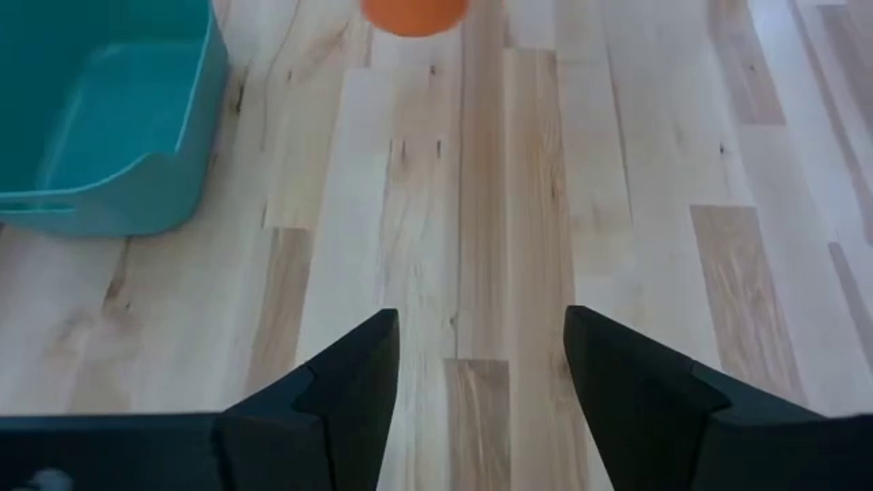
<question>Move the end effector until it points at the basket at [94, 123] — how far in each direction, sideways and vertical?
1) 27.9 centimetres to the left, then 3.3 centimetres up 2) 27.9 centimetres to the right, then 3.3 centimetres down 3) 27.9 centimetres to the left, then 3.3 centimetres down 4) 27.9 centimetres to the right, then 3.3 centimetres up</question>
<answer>1)</answer>
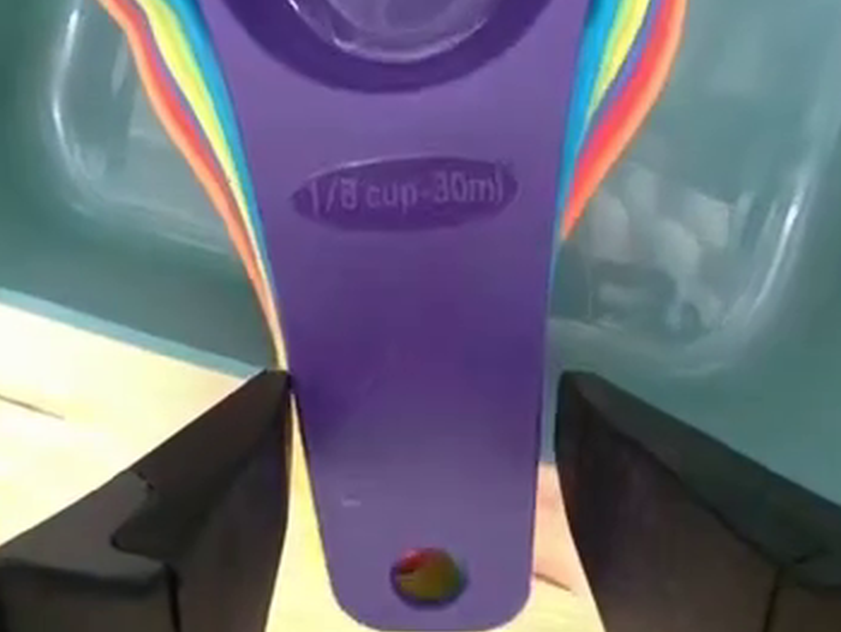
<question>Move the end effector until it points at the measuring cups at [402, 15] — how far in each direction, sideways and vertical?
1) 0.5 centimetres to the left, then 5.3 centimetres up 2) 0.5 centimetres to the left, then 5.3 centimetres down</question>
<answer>1)</answer>
